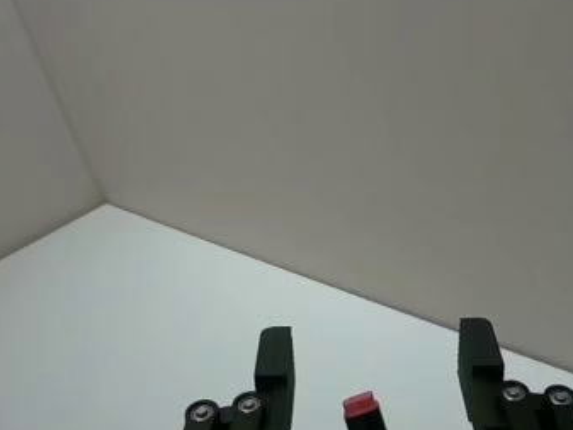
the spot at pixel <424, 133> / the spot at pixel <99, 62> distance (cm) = 43
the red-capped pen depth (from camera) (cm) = 25
